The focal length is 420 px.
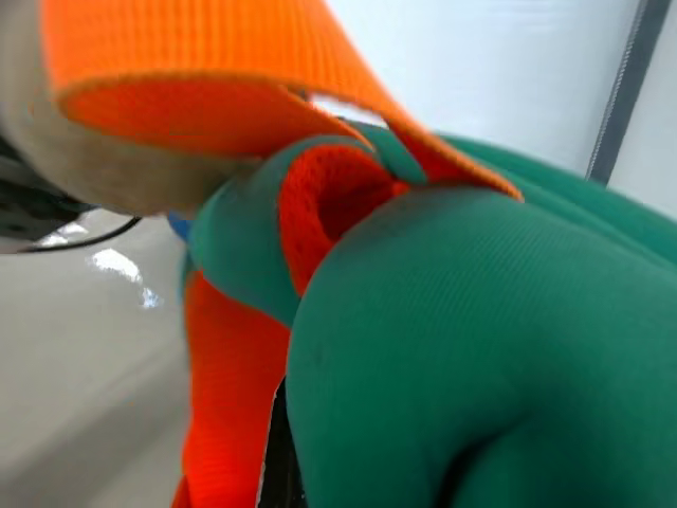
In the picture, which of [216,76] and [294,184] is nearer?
[216,76]

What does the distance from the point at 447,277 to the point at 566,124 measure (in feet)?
2.340

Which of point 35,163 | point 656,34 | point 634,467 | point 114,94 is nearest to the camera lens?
point 634,467

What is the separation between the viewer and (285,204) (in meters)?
0.075

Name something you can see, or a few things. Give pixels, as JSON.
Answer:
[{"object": "teal fabric", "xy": [476, 349]}]

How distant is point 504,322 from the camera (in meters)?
0.055

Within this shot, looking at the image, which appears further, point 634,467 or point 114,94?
point 114,94

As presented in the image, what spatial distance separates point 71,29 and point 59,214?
0.362 ft

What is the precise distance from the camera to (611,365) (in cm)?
4.8

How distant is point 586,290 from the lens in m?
0.054

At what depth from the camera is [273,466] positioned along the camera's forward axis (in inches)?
2.61

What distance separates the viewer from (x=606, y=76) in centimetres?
59.4

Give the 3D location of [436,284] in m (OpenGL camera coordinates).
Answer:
(0.015, -0.004, -0.060)

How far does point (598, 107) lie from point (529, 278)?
70.4 centimetres

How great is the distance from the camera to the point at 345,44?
0.205ft

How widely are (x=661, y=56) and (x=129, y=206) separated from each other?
69.6 centimetres

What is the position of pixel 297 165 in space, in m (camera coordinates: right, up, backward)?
(-0.007, 0.017, -0.078)

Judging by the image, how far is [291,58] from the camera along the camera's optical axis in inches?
2.13
